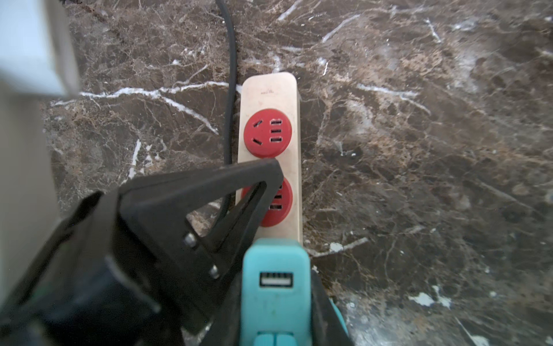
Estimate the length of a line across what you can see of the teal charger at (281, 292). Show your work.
Actual span ≈ 2.5 cm
Edges: (241, 292), (310, 292)
Apparent span = 310 - 241 = 69 px
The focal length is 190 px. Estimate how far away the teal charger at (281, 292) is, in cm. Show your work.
Depth = focal length × actual span / apparent span = 190 × 2.5 / 69 = 6.9 cm
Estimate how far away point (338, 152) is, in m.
0.162
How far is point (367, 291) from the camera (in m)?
0.138
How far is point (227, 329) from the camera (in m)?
0.061
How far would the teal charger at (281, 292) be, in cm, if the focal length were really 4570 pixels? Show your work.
Depth = focal length × actual span / apparent span = 4570 × 2.5 / 69 = 165.6 cm
